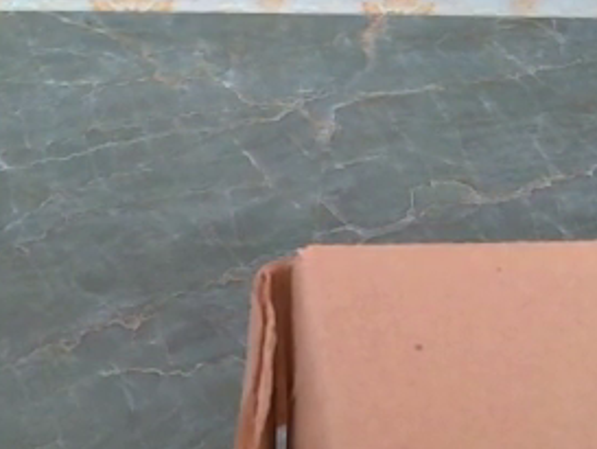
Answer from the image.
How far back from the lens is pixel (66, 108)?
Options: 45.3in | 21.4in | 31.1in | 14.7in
14.7in
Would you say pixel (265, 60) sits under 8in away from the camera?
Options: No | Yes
No
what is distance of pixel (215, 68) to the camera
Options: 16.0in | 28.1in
16.0in
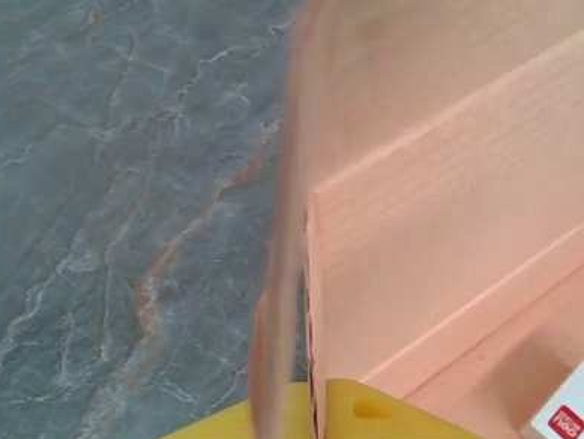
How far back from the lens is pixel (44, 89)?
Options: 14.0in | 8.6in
8.6in
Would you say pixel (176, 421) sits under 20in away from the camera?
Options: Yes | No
Yes
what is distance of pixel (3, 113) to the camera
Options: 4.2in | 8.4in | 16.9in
8.4in
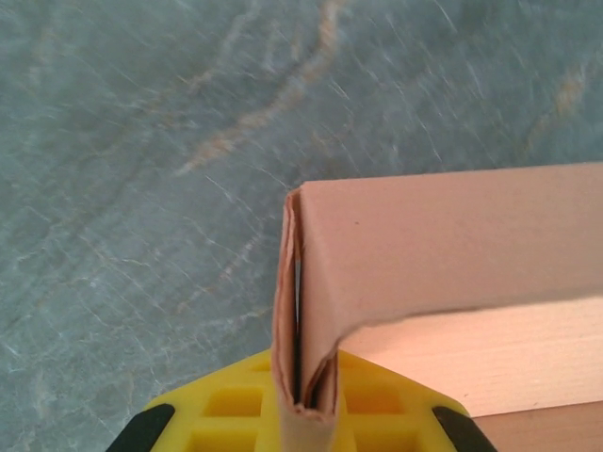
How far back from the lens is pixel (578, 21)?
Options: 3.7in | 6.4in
6.4in
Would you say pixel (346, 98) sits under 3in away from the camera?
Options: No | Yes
No
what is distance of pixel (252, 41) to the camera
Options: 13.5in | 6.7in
6.7in
